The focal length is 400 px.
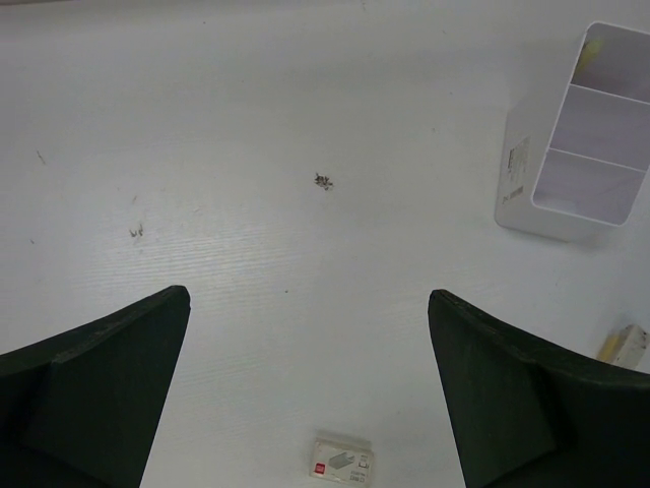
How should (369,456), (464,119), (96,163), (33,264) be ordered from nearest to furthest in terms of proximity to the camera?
(369,456) < (33,264) < (96,163) < (464,119)

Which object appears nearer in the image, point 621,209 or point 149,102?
point 621,209

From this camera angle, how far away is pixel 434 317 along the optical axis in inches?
5.61

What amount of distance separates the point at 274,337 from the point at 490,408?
0.309 meters

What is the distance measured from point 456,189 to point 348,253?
0.458 feet

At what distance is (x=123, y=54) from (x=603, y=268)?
0.580 metres

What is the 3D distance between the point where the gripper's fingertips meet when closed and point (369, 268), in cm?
26.5

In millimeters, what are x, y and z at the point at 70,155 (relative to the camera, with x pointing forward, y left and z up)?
(415, 264, 100)

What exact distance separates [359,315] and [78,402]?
329 millimetres

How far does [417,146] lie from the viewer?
0.440 metres

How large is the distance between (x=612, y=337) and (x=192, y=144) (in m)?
0.485

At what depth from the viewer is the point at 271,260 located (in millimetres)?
404

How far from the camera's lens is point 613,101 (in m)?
0.345

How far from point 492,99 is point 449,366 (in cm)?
42.5

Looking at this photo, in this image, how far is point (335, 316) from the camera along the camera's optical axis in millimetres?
396

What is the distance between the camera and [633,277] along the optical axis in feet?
1.388

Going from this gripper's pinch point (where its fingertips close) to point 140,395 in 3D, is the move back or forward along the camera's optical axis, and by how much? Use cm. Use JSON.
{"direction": "back", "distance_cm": 3.8}

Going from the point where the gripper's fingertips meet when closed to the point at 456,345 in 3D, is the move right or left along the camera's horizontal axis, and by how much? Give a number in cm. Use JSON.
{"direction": "right", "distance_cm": 4.6}

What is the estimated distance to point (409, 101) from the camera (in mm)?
451

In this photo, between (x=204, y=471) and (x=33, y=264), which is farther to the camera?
(x=33, y=264)

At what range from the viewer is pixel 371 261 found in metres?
0.410

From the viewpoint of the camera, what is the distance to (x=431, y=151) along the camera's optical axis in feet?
1.442

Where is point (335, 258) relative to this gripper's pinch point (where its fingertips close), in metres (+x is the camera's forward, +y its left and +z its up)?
(0.259, -0.021, 0.008)

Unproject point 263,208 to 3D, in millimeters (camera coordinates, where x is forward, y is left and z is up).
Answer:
(415, 60, 43)

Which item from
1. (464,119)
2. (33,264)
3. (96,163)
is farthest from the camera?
(464,119)

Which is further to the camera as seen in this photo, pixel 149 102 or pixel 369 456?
pixel 149 102

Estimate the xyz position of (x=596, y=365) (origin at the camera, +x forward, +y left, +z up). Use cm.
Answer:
(7.8, -5.5, -2.3)
